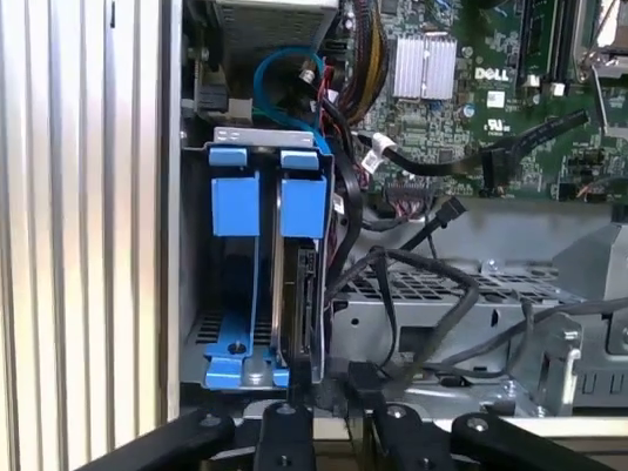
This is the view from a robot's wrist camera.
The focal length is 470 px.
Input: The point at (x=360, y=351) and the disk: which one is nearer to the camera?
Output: The disk sits closer.
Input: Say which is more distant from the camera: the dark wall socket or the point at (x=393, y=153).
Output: I can't find the dark wall socket in this picture.
